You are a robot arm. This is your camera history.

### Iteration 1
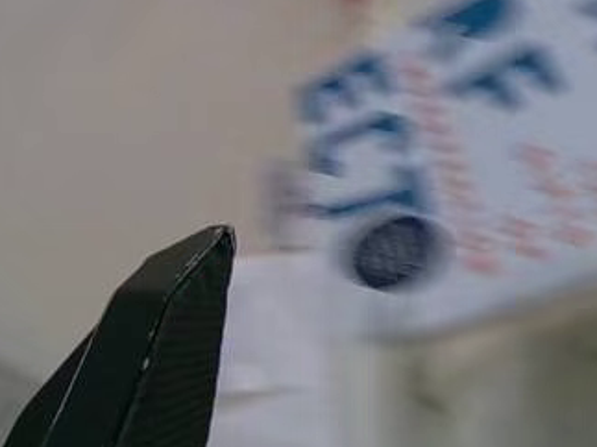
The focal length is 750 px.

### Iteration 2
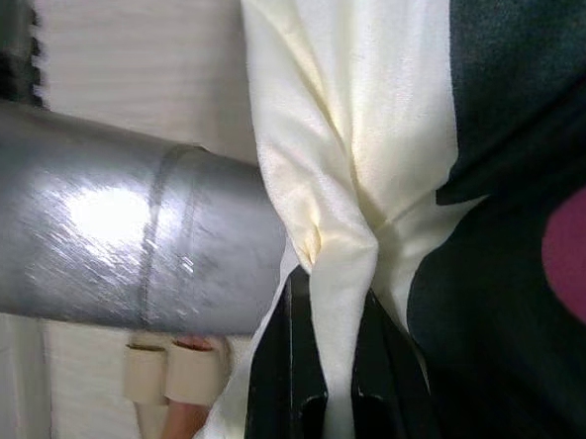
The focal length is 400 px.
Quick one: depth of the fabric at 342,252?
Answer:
about 7.6cm
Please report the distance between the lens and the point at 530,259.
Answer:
about 6.6cm
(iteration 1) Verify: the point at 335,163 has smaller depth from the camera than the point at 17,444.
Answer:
no
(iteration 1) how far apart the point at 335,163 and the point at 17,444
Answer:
about 19.6cm
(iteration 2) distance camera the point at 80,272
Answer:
about 12.4cm
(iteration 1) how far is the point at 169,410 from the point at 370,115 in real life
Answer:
about 19.6cm
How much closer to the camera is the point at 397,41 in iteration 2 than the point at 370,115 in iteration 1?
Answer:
18.3cm
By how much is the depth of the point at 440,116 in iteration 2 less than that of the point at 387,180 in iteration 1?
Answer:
16.8cm
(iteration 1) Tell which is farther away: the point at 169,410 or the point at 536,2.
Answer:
the point at 536,2
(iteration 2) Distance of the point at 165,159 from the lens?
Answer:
about 11.9cm
